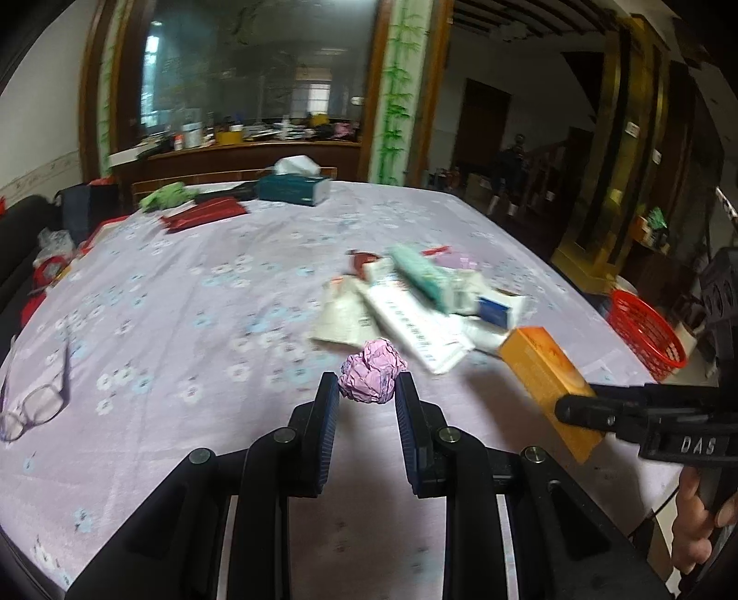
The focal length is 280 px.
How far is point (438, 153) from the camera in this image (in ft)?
13.94

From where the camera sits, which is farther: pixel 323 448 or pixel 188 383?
pixel 188 383

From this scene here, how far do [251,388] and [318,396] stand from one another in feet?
0.42

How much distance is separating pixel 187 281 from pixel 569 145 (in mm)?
3948

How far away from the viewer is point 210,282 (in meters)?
0.31

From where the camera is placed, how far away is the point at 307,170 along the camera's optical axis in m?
0.54

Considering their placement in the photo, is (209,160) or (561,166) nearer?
(209,160)

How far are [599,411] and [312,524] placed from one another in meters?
0.17

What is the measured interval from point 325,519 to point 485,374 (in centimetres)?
18.7

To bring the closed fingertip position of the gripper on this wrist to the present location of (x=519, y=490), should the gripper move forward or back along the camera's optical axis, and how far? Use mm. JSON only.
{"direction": "back", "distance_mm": 72}

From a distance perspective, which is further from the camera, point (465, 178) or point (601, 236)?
point (465, 178)

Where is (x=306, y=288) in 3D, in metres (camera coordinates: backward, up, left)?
(-0.322, 0.021, 0.071)

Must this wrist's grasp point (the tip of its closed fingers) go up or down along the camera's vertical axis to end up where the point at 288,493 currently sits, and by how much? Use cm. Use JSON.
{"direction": "down", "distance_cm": 1.8}

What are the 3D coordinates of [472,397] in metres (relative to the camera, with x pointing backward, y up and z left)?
(-0.223, -0.077, -0.090)

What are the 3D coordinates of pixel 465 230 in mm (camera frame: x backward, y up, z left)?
(-560, 162, -206)

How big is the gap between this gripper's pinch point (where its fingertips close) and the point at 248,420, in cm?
11.0

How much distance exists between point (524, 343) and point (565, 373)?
3.6 centimetres

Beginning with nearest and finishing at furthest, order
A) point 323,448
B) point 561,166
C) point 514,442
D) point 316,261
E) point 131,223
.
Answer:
point 323,448, point 514,442, point 316,261, point 131,223, point 561,166

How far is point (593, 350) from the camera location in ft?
0.93

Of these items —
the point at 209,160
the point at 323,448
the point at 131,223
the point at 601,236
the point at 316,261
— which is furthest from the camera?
the point at 601,236

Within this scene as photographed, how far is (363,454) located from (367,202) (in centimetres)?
56.6

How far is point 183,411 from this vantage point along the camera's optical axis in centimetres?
17.4

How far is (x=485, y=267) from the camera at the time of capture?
430 mm

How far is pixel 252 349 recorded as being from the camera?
23.7 cm

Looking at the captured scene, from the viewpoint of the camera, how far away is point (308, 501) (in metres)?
0.14

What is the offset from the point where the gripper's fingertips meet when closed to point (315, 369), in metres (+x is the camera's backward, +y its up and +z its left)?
(-0.099, -0.017, 0.043)

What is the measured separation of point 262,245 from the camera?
15.70 inches
